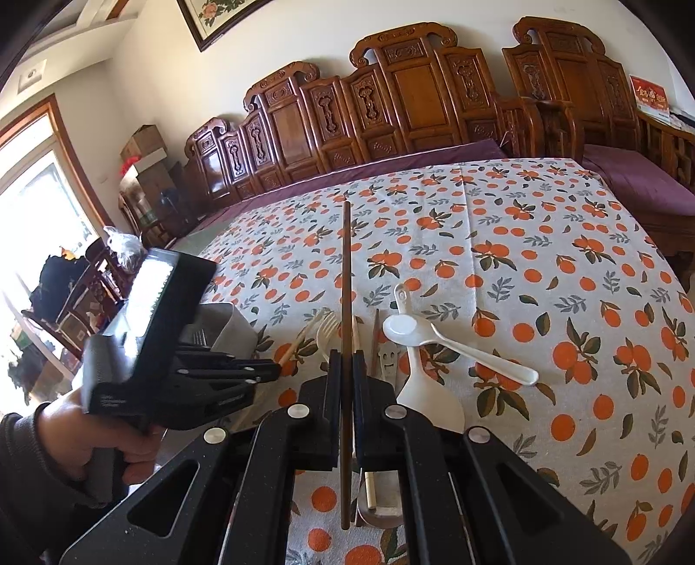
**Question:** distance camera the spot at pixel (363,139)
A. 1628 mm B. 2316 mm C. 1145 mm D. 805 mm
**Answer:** C. 1145 mm

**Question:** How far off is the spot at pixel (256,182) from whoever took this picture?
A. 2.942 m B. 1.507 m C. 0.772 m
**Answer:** B. 1.507 m

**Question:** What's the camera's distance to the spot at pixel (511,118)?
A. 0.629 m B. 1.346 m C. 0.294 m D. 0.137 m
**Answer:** A. 0.629 m

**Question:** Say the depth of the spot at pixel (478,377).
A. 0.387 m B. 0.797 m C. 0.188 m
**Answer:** C. 0.188 m

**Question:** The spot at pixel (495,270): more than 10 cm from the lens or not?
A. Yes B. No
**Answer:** A. Yes

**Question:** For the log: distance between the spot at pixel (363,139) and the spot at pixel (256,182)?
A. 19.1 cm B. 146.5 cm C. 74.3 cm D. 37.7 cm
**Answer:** C. 74.3 cm

